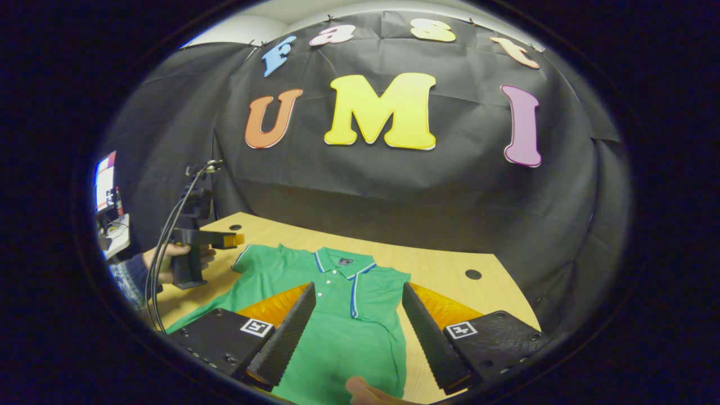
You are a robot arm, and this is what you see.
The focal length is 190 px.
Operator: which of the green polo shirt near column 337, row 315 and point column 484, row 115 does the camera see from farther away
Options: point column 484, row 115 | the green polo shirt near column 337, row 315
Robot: point column 484, row 115
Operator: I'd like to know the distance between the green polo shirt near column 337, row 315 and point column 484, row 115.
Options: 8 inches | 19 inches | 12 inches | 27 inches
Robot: 27 inches
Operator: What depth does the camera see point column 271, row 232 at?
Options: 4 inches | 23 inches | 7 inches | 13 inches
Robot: 23 inches
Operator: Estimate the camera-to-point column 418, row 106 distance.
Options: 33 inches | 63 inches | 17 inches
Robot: 17 inches
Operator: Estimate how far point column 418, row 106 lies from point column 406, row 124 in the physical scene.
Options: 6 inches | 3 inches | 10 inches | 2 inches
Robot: 3 inches
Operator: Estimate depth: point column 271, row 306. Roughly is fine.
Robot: 4 inches
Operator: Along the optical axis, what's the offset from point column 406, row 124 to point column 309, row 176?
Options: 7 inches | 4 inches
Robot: 4 inches
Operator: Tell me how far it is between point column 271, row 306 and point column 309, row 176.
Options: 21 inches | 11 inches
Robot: 21 inches
